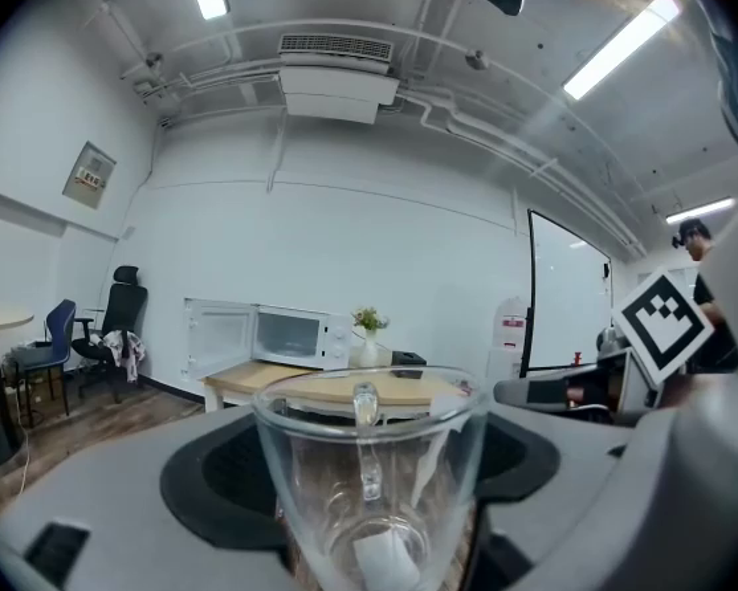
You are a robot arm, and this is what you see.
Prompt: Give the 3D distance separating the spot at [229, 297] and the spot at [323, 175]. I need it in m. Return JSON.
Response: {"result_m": 1.4}

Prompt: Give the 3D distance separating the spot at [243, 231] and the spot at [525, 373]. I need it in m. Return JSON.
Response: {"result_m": 2.4}

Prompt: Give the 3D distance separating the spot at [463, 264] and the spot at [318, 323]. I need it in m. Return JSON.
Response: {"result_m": 1.6}

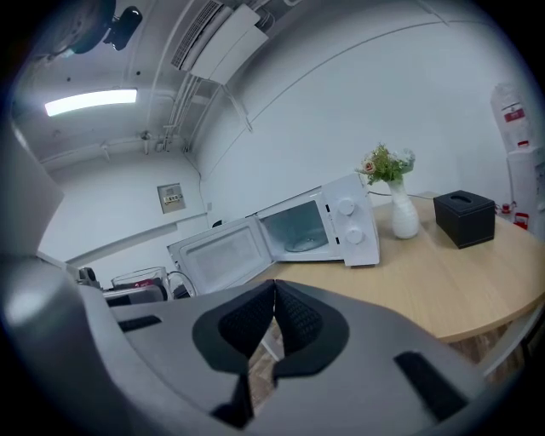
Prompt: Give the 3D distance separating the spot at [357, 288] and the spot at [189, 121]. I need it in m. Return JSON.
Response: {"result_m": 3.3}

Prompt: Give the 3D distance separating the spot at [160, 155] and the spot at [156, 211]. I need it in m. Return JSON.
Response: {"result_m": 1.3}

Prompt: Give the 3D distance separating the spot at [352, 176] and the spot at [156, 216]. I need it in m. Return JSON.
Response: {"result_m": 3.0}

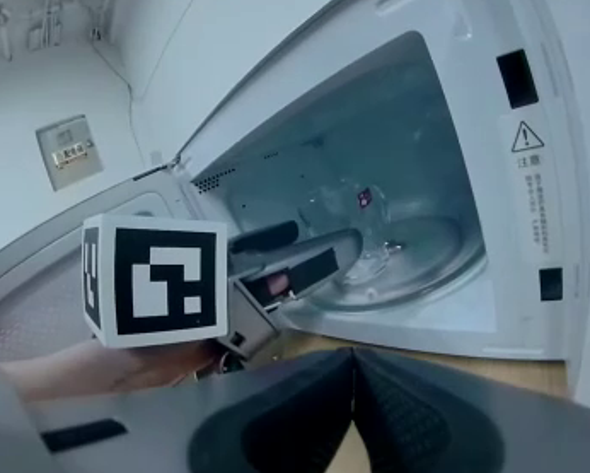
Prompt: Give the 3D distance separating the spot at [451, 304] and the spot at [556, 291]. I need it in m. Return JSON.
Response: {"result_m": 0.1}

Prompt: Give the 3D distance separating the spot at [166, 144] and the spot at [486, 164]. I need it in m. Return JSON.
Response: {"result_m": 2.5}

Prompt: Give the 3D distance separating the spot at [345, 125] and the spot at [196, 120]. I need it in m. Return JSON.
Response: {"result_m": 1.6}

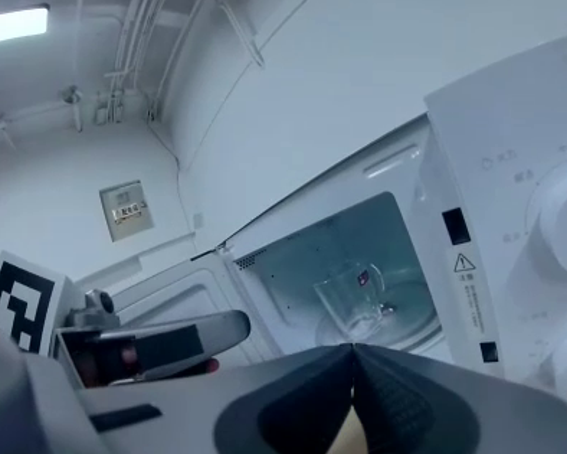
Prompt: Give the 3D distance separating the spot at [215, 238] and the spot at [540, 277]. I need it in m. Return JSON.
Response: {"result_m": 2.5}

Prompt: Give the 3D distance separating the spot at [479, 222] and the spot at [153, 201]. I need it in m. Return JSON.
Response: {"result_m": 2.9}

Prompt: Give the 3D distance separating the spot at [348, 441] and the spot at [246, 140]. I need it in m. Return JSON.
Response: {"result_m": 1.7}

